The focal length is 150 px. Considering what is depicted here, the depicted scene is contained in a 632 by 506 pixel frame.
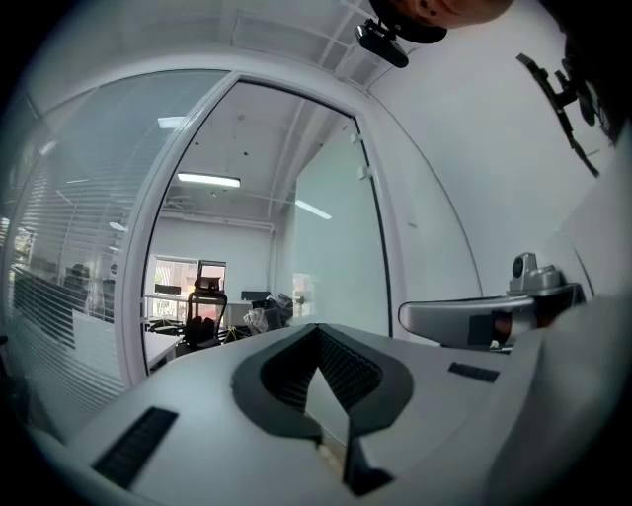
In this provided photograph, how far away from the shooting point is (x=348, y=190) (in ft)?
3.08

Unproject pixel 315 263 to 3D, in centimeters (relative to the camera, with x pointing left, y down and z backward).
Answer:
(1.1, 8.3, -114.7)

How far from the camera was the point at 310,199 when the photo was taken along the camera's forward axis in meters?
1.33

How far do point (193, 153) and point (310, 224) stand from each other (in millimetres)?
3454

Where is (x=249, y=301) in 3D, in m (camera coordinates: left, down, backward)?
(1.772, 1.296, -3.626)

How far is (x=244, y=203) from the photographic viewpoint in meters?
4.13

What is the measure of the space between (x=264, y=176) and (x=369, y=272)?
3.56 meters

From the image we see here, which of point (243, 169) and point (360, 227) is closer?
point (360, 227)

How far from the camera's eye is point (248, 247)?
4.14m

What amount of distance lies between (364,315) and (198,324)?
162.5 cm

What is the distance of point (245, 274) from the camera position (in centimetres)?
396.9

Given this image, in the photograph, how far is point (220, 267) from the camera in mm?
3792

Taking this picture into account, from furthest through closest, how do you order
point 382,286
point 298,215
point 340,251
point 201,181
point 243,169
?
point 243,169 → point 201,181 → point 298,215 → point 340,251 → point 382,286

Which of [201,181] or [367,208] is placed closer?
[367,208]

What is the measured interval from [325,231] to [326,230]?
0.01 m

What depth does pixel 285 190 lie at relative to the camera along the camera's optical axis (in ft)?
10.69

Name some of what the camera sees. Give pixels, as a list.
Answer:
- pale glass door (331, 258)

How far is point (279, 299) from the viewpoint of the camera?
229.7 cm
